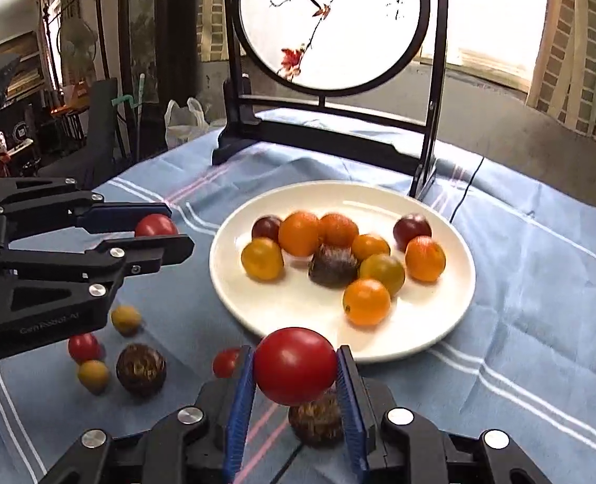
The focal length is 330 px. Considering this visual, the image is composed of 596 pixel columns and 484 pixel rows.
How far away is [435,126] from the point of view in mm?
388

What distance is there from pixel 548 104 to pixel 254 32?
2.547 feet

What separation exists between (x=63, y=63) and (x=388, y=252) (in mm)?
3537

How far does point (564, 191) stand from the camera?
801 millimetres

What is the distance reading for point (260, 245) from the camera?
11.65 inches

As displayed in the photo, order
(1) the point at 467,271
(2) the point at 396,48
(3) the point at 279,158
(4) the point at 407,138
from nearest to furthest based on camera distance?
(1) the point at 467,271 < (2) the point at 396,48 < (3) the point at 279,158 < (4) the point at 407,138

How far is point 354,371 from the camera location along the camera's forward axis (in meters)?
0.097

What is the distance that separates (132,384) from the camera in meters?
0.207

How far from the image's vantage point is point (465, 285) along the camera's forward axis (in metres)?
0.265

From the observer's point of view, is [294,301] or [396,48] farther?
[396,48]

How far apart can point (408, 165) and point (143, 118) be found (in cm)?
167.1

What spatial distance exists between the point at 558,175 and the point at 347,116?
853 mm

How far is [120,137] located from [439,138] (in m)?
1.901

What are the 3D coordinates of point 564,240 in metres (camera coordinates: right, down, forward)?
(0.399, -0.015, 0.366)

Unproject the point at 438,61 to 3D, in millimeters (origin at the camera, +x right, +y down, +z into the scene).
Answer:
(175, -231, 336)

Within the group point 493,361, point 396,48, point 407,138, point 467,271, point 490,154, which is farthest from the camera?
point 490,154

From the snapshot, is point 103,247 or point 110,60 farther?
point 110,60

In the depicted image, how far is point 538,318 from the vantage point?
10.34 inches

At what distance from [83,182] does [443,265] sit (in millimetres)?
1991

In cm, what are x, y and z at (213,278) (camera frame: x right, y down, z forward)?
(-7.2, 3.0, 26.9)

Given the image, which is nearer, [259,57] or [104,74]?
[259,57]

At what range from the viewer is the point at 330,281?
0.292 m

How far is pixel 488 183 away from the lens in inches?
18.99
